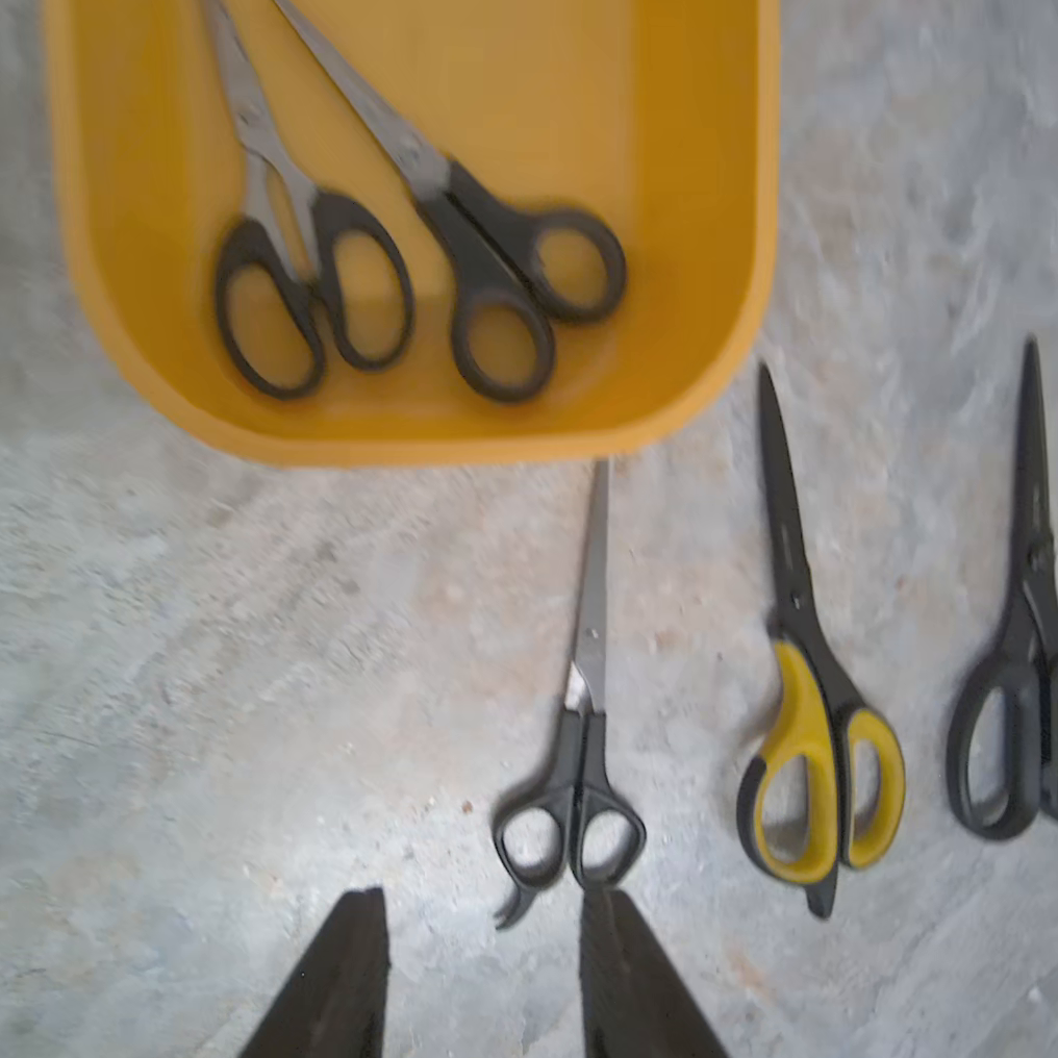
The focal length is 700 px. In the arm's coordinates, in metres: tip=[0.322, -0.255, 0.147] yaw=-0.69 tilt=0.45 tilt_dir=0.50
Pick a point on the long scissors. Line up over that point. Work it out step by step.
Long scissors: at (492, 236)
Where the gripper would land: (421, 654)
Offset right in the image ≈ 0.022 m
Offset up in the image ≈ 0.123 m
Image right, in the arm's axes = (cos(yaw), sin(yaw)) = (cos(-0.69), sin(-0.69)) = (0.771, -0.637)
Image up, in the arm's axes = (-sin(yaw), cos(yaw)) = (0.637, 0.771)
Move = offset right × image right + offset up × image up = 0.022 × (0.771, -0.637) + 0.123 × (0.637, 0.771) = (0.095, 0.081) m
Goal = tip + move = (0.322, -0.255) + (0.095, 0.081) = (0.417, -0.174) m
Distance to move = √(0.095² + 0.081²) = 0.125 m
Lined up already (within 0.02 m)? 0.125 ≥ 0.02, so no
